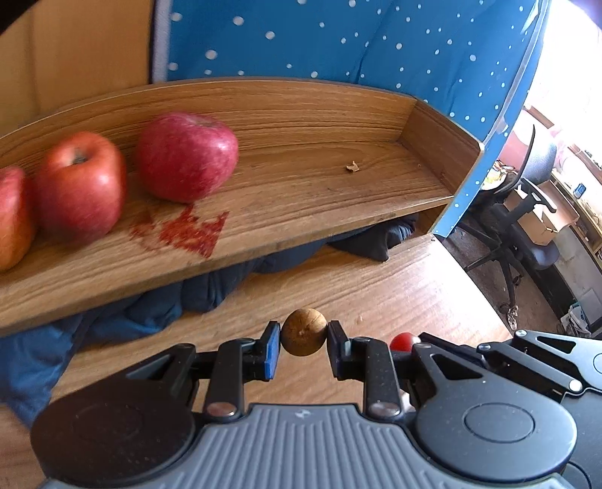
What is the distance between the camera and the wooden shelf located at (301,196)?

0.212m.

